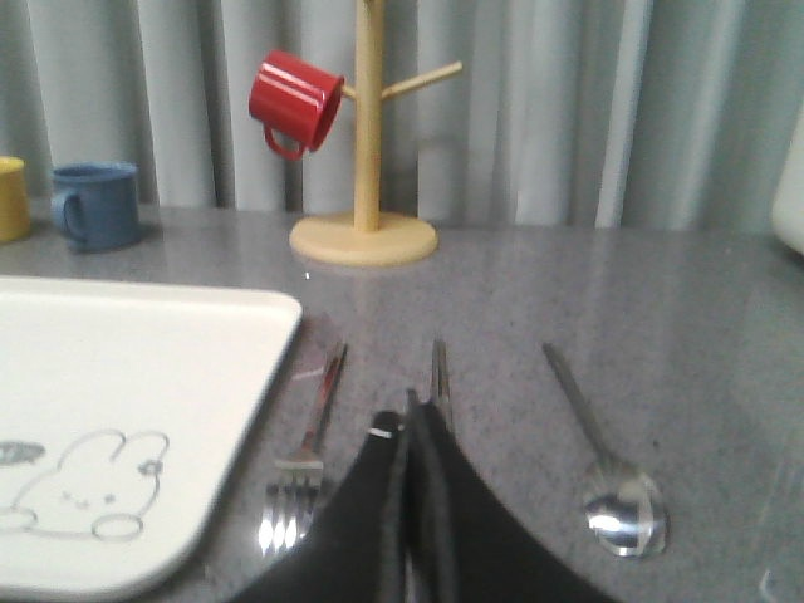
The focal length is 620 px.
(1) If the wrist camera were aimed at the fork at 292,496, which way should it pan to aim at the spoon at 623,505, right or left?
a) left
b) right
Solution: b
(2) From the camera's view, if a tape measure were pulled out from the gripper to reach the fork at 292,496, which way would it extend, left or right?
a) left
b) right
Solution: a
